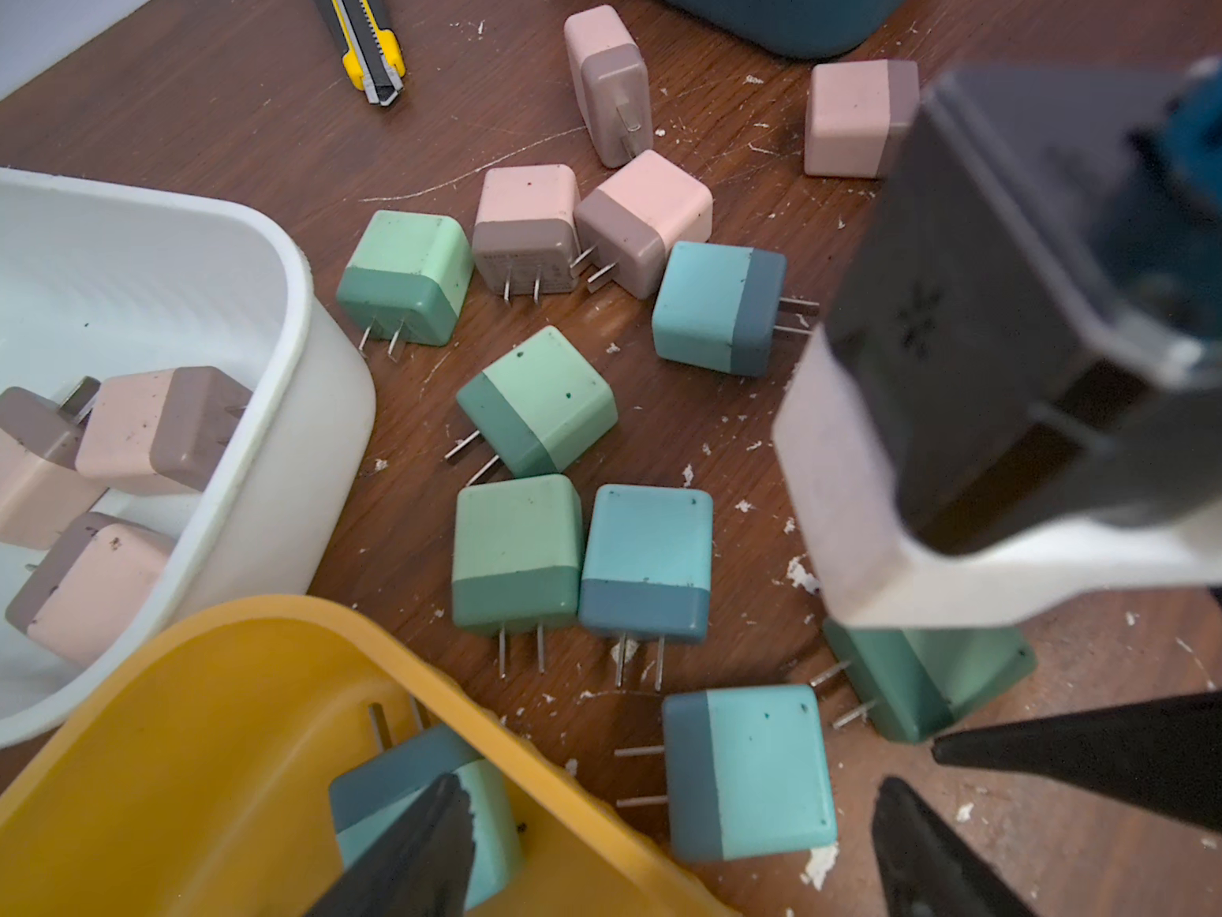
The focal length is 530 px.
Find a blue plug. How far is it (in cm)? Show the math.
Location: (757, 771)
Edge pixels: (667, 779), (826, 765)
Span in pixels = √((826 - 667)² + (779 - 765)²) = 160 px
Physical span ≈ 4.4 cm
Depth = focal length · physical span / span in pixels = 530 · 4.4 / 160 = 14.6 cm
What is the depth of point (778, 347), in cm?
22.3
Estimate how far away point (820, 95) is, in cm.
23.4
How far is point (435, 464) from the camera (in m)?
0.215
